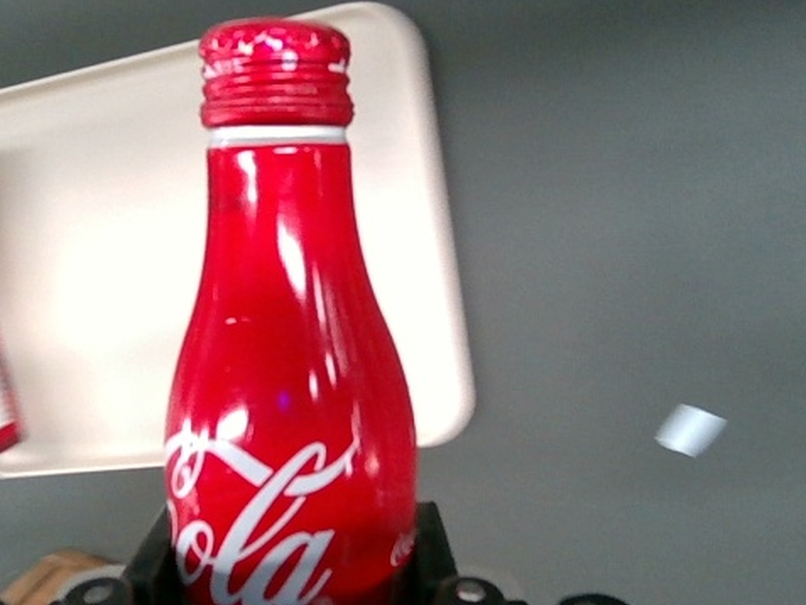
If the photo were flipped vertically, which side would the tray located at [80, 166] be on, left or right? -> left
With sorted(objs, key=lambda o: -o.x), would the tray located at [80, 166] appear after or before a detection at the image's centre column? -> after
